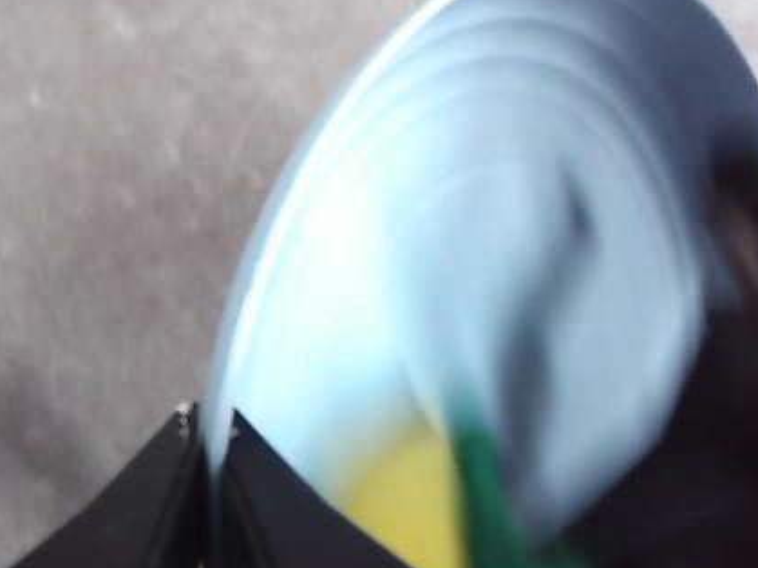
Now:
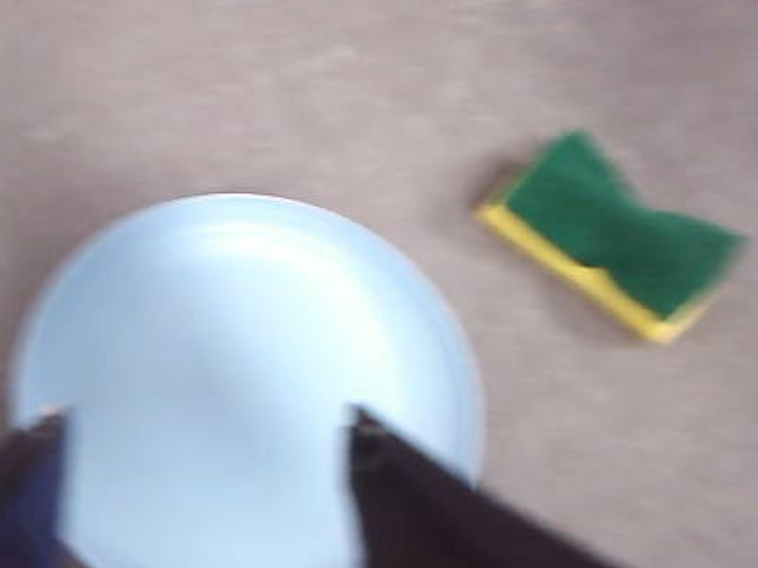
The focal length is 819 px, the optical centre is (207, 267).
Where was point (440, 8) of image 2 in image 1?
[143, 52]
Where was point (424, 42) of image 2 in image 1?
[125, 92]
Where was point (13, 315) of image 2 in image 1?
out of view
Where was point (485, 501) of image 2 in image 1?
on the gripper
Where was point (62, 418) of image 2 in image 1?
on the gripper
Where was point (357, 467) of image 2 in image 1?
on the gripper
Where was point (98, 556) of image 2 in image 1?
out of view
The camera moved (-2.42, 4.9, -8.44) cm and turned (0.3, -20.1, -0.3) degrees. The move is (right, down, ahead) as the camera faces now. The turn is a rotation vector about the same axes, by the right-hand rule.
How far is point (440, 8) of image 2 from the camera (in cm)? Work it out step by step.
Same point in image 1: (143, 52)
Lens distortion: small
Corrected for the turn = (143, 52) rotated by (-0.3, 20.1, 0.3) degrees = (437, 50)
Shift in y = 50 - 8 = 42 px
Pixels from centre = 50 - 267 = -217 px
Depth = (focal length * move down - pixels from centre * move ahead) / shift = (819 * 4.9 - (-217) * (-8.44)) / 42 = (4013.1 - 1831.48) / 42 = 2181.62 / 42 = 51.9 cm
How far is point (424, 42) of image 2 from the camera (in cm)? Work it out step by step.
Same point in image 1: (125, 92)
Lens distortion: small
Corrected for the turn = (125, 92) rotated by (-0.3, 20.1, 0.3) degrees = (418, 92)
Shift in y = 92 - 42 = 50 px
Pixels from centre = 92 - 267 = -175 px
Depth = (focal length * move down - pixels from centre * move ahead) / shift = (819 * 4.9 - (-175) * (-8.44)) / 50 = (4013.1 - 1477) / 50 = 2536.1 / 50 = 50.7 cm
